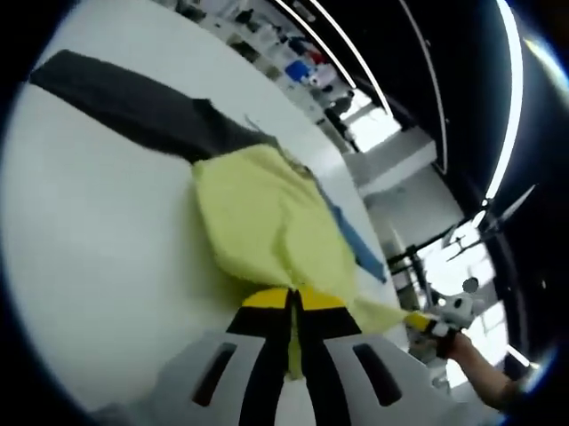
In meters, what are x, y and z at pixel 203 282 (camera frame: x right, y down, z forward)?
(-0.068, 0.058, 0.125)

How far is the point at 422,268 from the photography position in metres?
0.725

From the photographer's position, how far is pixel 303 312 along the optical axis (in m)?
0.082

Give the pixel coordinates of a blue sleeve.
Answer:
(356, 240)

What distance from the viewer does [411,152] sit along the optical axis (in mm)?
3562

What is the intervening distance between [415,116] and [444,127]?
143.0 centimetres

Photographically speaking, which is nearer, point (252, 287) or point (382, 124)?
point (252, 287)

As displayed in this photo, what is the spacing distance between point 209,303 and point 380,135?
19.556ft

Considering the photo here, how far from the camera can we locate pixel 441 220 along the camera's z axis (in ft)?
11.437

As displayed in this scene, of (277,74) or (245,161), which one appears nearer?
(245,161)

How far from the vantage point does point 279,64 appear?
1785mm

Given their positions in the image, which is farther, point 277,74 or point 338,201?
point 277,74

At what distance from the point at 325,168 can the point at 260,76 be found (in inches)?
19.41

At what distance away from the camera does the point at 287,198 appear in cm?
28.5

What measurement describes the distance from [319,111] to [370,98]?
4.959m

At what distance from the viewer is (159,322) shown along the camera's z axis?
0.267 feet

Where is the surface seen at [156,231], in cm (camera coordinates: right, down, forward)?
(-10.1, 1.8, 11.4)

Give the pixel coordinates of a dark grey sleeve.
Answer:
(133, 106)

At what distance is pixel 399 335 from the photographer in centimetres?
44.2
